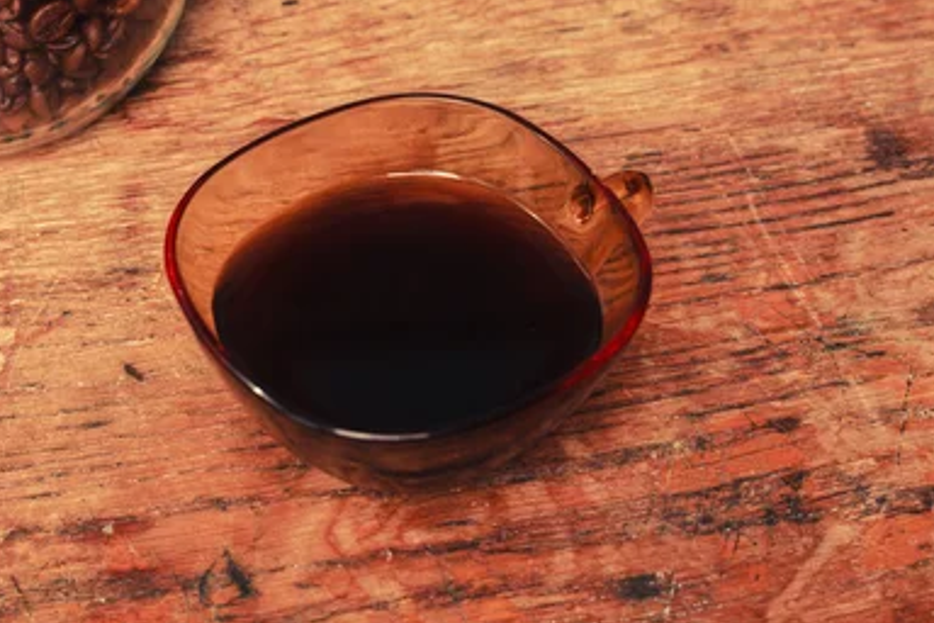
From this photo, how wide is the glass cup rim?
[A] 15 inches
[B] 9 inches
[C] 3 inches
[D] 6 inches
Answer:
C
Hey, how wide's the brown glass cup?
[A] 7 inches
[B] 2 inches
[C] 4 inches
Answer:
C
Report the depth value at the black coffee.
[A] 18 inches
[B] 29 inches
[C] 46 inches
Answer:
A
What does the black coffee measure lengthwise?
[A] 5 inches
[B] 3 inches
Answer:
B
